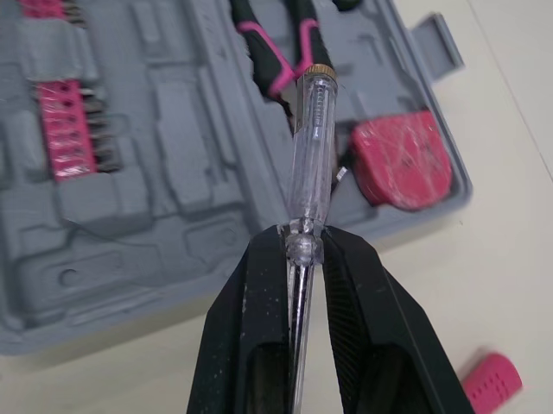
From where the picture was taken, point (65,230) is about 13.8 centimeters away.
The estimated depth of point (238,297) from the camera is 6.7 centimeters.
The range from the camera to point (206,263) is 15.1 centimeters.
